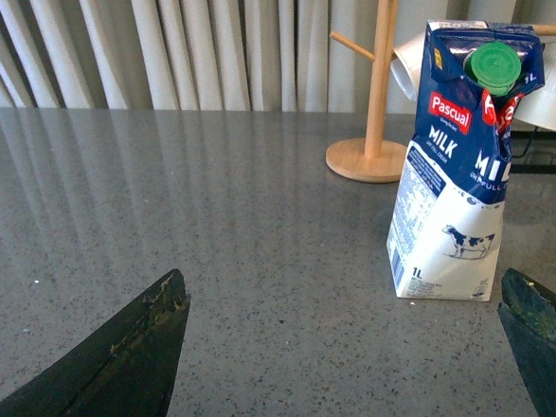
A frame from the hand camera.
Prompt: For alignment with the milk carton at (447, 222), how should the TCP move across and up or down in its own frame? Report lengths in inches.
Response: It's 3.4 inches to the right and 2.8 inches down in the gripper's frame.

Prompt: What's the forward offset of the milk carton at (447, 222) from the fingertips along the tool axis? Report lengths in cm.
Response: The milk carton at (447, 222): 13.0 centimeters.

